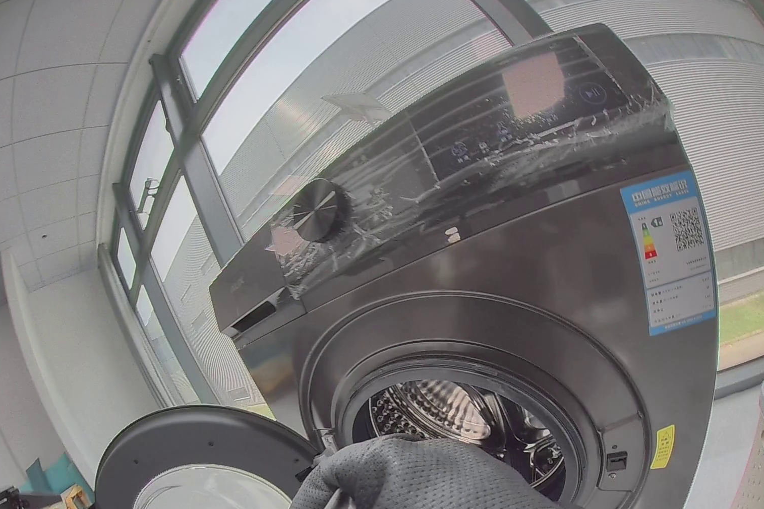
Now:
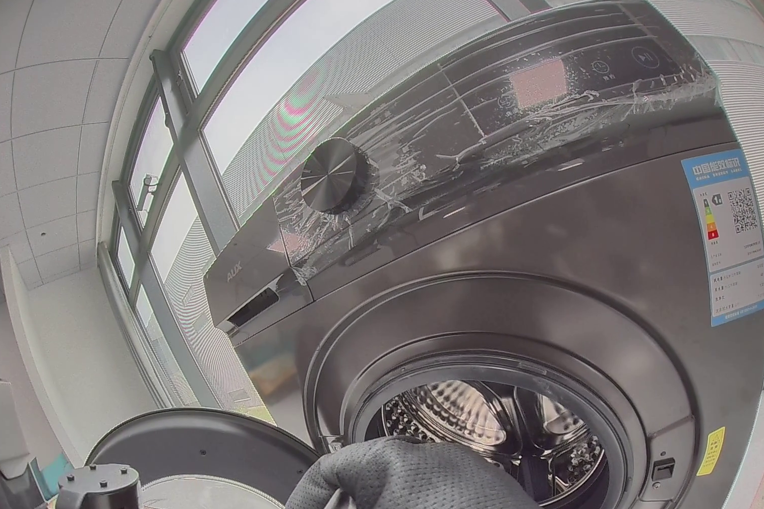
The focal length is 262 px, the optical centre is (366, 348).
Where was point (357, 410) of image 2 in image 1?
[346, 404]
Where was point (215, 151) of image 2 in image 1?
[213, 154]
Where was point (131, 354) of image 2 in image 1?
[132, 352]
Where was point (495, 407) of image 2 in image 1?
[479, 404]
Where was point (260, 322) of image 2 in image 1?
[261, 329]
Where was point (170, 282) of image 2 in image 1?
[169, 281]
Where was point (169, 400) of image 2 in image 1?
[169, 397]
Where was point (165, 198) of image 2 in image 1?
[165, 200]
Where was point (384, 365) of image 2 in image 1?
[367, 367]
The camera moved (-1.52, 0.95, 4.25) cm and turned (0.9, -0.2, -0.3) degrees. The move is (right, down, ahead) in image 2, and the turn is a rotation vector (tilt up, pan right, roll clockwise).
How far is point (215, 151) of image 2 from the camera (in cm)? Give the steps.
Match in image 1: (213, 154)
Lens distortion: too large to triangulate
Depth ≈ 110.4 cm
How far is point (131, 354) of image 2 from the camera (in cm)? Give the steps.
Match in image 1: (132, 352)
Lens distortion: too large to triangulate
Depth ≈ 249.9 cm
